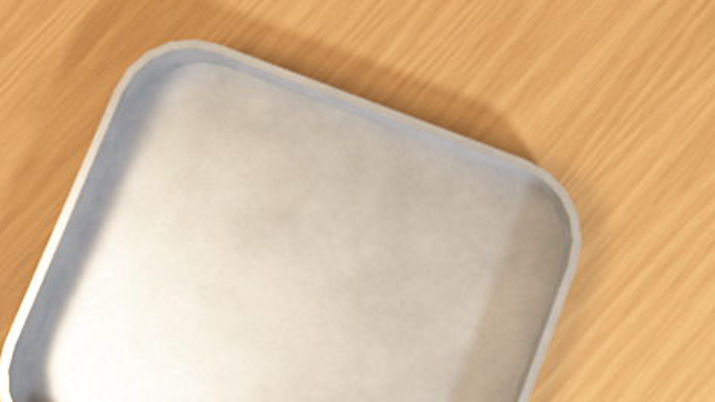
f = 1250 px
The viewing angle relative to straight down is 7 degrees.
